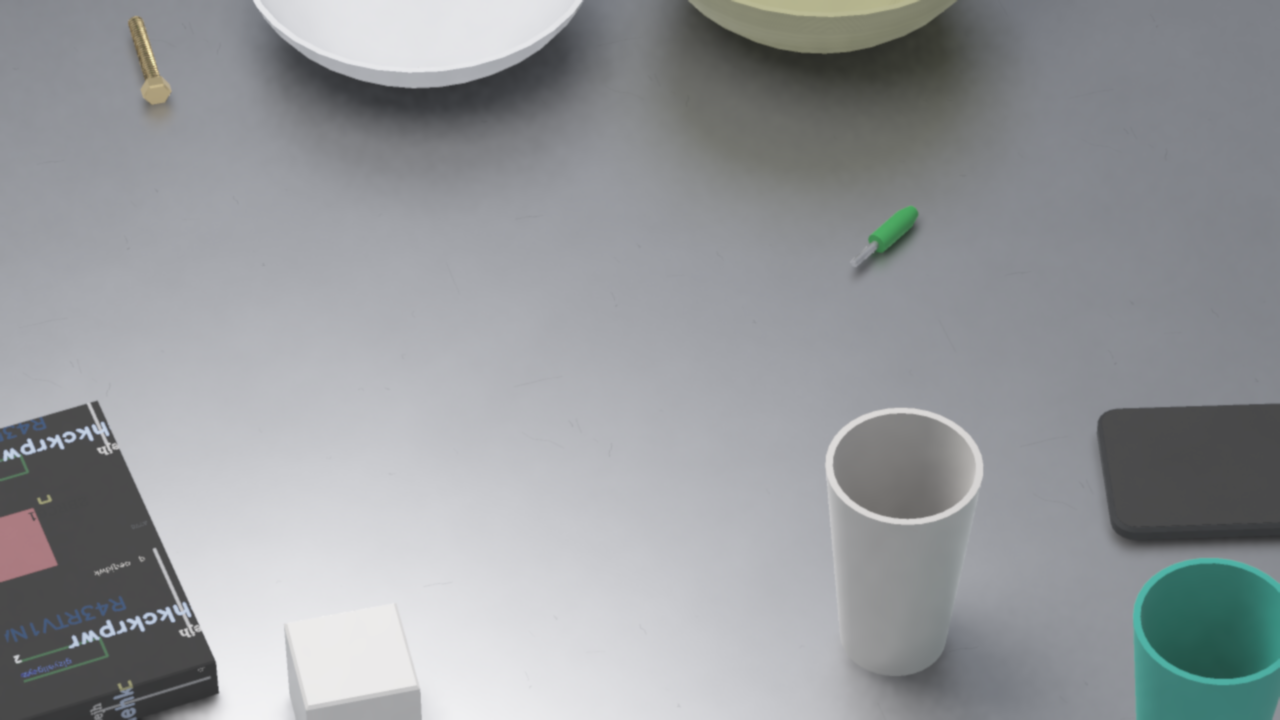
Operator: Determine whether the cup at (899, 533) is wider than 0.03 meters.
Robot: Yes.
Operator: Camera distance of the plug at (888, 233)?
Robot: 2.24 meters.
Operator: What distance separates the bolt at (148, 64) from the plug at (888, 233)?
Robot: 0.38 meters.
